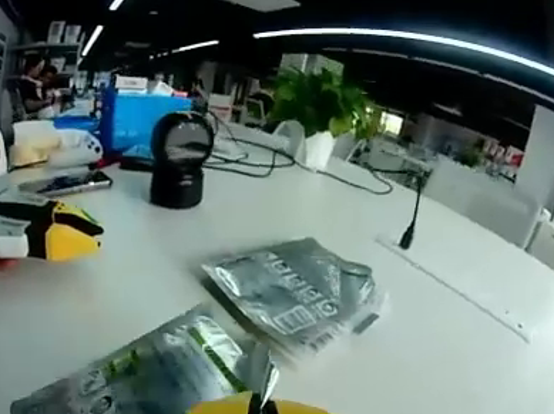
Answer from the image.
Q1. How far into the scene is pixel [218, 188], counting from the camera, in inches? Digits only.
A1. 21.3

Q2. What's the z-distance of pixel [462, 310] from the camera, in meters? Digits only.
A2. 0.309

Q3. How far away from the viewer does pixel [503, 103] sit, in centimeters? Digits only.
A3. 390.0

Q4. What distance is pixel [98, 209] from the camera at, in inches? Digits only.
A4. 14.5

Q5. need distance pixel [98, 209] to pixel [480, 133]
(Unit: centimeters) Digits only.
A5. 551.7

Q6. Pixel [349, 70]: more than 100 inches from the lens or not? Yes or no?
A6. yes

